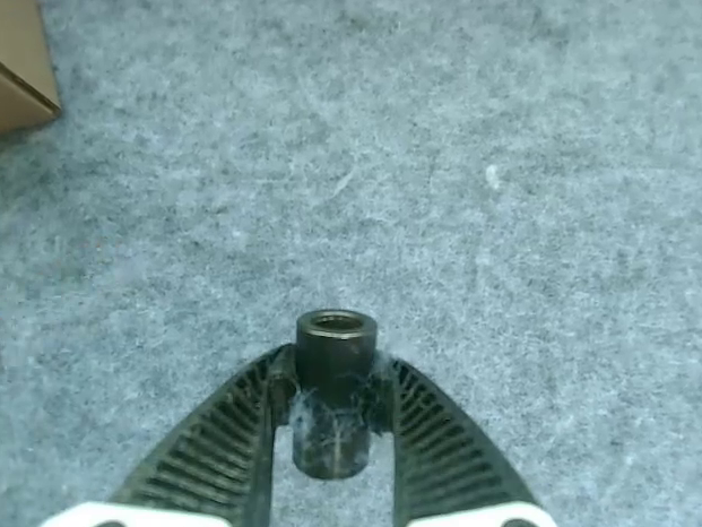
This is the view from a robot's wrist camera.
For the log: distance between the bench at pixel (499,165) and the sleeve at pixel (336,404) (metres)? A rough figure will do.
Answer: 0.11 m
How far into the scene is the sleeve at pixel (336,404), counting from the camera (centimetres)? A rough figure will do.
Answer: 11 cm
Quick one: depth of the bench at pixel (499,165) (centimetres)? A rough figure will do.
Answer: 18 cm
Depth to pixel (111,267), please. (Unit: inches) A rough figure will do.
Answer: 7 in
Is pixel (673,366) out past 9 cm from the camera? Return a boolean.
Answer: True
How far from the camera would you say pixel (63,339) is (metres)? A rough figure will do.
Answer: 0.19 m
